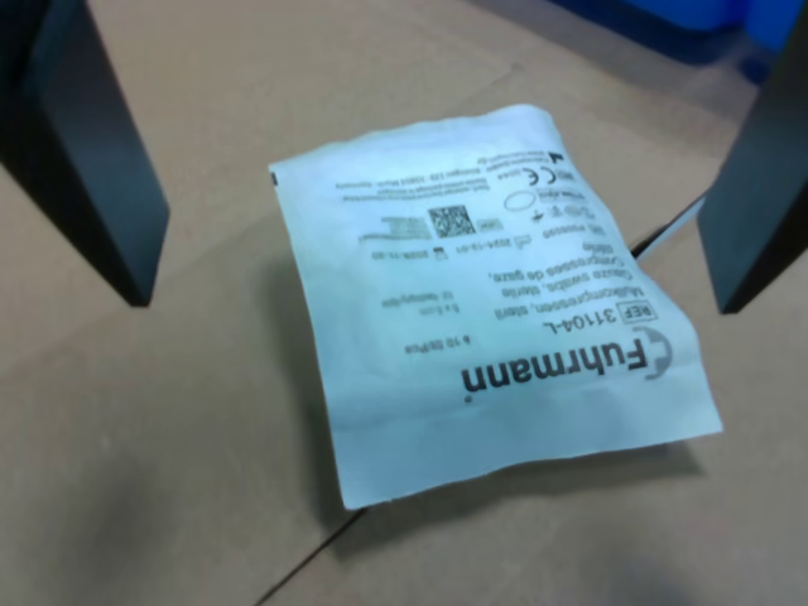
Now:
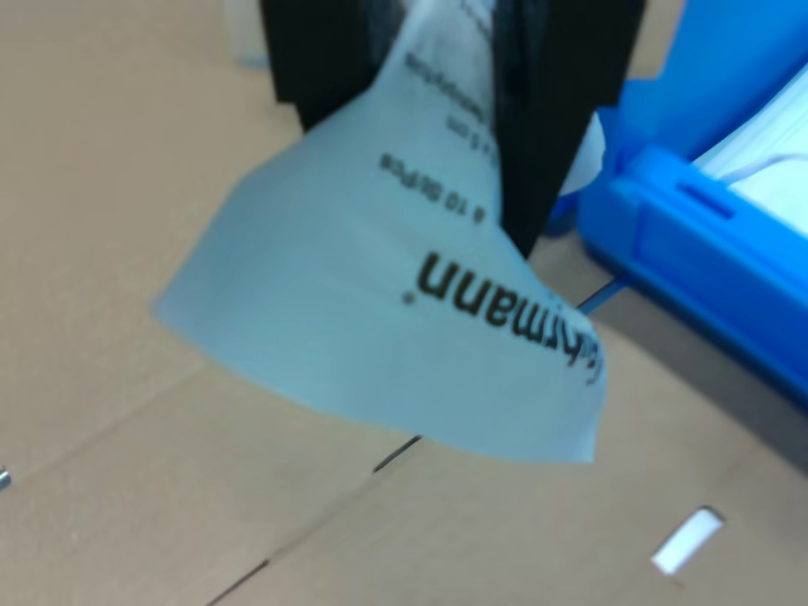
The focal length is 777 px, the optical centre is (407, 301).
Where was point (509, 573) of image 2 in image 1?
[787, 456]
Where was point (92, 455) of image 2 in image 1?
[119, 330]
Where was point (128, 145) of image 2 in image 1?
out of view
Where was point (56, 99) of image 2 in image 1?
out of view
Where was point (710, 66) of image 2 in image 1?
out of view
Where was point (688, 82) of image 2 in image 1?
out of view
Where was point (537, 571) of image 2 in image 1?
out of view
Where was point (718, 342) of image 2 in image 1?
out of view
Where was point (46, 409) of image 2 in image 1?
[38, 276]
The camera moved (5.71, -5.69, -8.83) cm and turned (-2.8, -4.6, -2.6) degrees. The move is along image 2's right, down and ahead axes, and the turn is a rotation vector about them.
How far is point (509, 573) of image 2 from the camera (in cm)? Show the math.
Match in image 1: (787, 456)
Lens distortion: small
With the camera's turn undone = (787, 456) rotated by (2.8, 4.6, 2.6) degrees = (857, 442)
Parallax in x = 857 - 509 = 348 px
Pixels from centre = 857 - 407 = 450 px
Depth = (focal length · move right - pixels from centre · move ahead) / parallax = (777 · 5.71 - 450 · (-8.83)) / 348 = (4436.67 - (-3973.5)) / 348 = 8410.17 / 348 = 24.2 cm
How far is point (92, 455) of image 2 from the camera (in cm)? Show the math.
Match in image 1: (119, 330)
Lens distortion: small
With the camera's turn undone = (119, 330) rotated by (2.8, 4.6, 2.6) degrees = (188, 280)
Parallax in y = 280 - 455 = -175 px
Pixels from centre = 280 - 301 = -21 px
Depth = (focal length · move down - pixels from centre · move ahead) / parallax = (777 · (-5.69) - (-21) · (-8.83)) / (-175) = (-4421.13 - 185.43) / (-175) = -4606.56 / (-175) = 26.3 cm
